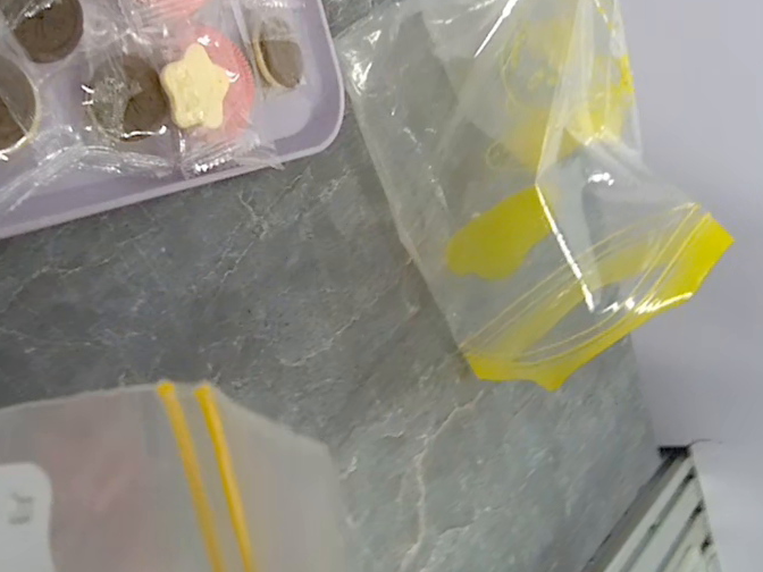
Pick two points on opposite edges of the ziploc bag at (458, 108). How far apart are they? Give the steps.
Actual span ≈ 13.0 cm
Edge pixels: (368, 145), (624, 43)
Apparent span = √((624 - 368)² + (145 - 43)²) = 276 px
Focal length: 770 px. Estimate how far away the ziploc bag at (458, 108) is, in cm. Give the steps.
Distance from the camera = focal length × actual span / apparent span = 770 × 13.0 / 276 = 36.3 cm
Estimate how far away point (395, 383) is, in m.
0.399
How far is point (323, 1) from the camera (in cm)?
39.9
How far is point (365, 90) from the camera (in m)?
0.391
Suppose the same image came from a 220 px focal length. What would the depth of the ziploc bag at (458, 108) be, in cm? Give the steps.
Distance from the camera = focal length × actual span / apparent span = 220 × 13.0 / 276 = 10.4 cm
